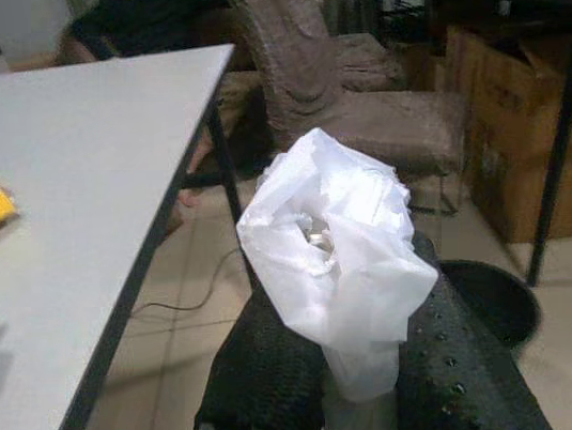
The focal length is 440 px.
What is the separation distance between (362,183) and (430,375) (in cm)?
3.5

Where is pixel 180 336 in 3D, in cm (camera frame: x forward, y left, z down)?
(112.0, 27.0, 31.1)

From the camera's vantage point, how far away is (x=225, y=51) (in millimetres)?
734

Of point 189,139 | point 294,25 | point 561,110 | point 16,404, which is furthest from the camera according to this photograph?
point 294,25

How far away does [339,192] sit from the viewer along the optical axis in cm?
7.4

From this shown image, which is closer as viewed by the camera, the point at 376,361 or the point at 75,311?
the point at 376,361

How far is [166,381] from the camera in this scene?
1.015 metres

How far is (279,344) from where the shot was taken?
61 mm

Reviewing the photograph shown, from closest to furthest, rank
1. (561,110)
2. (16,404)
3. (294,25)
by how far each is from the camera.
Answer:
1. (16,404)
2. (561,110)
3. (294,25)

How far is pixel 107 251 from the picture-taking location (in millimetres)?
295

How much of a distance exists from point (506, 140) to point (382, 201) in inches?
48.46

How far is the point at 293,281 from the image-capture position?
64 millimetres

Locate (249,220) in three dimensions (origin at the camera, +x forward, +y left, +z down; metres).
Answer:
(0.070, 0.006, 0.001)

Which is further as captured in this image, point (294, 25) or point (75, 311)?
point (294, 25)

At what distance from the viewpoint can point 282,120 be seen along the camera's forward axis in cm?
105.7

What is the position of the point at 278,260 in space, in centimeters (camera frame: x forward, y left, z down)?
(6.5, 0.1, 0.7)

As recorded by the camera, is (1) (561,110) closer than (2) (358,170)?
No

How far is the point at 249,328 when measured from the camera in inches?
2.58

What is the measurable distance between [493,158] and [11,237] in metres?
1.228

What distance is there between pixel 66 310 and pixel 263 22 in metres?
0.890

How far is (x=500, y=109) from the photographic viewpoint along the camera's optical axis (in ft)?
3.811

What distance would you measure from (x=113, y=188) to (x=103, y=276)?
0.367 feet
